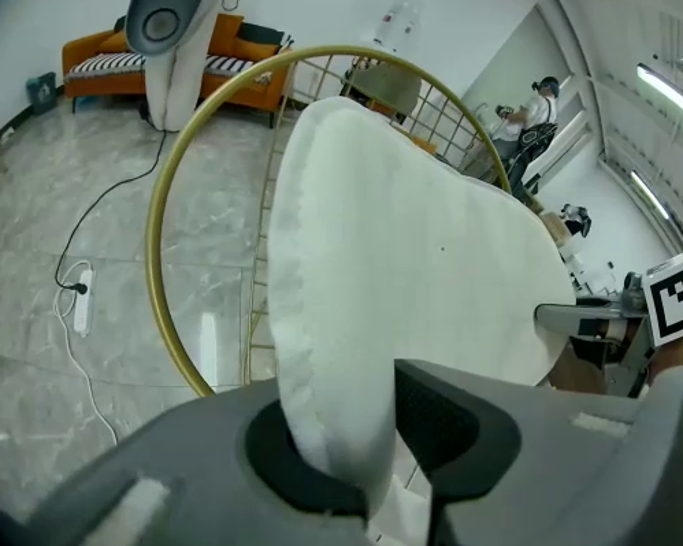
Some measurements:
The spot at (497, 85) sits deeper in the scene than the spot at (232, 305), by 0.7 metres.
The spot at (203, 179) has a depth from the camera of 0.9 metres.
Measured from the camera, the spot at (444, 122) is 1.7 metres away.
